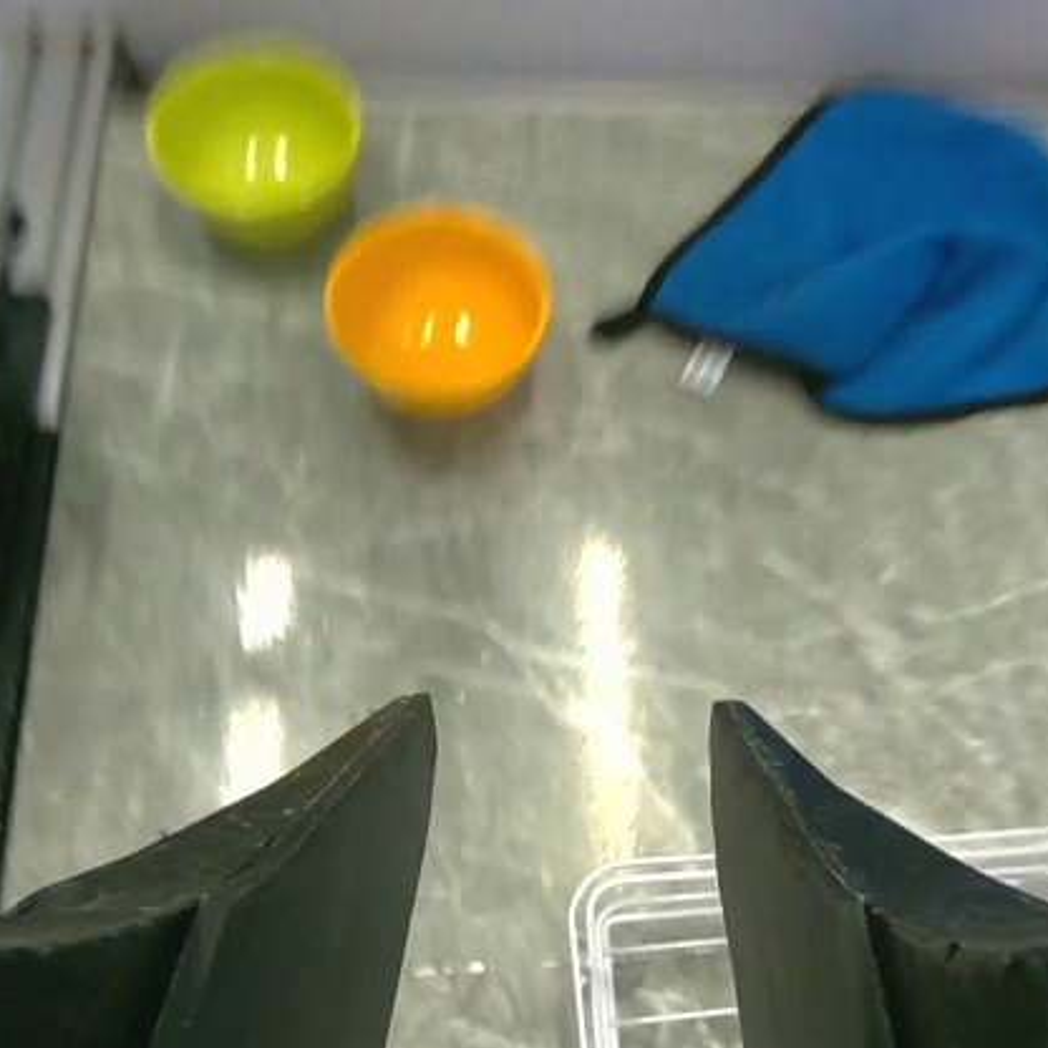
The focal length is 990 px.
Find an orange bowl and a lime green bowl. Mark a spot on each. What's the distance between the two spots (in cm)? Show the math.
Orange bowl: at (439, 296), depth ≈ 53.3 cm
Lime green bowl: at (255, 124), depth ≈ 56.4 cm
Gap in the image plane ≈ 15.6 cm
Depth gap = 56.4 - 53.3 = 3.1 cm
Total distance = √(gap in the image plane² + depth gap²) = √(15.6² + 3.1²) = 15.9 cm
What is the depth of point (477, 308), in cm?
53.1
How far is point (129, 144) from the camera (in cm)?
58.8
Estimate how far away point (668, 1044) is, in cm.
43.4
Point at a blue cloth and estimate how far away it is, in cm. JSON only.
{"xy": [910, 253], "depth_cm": 55.3}
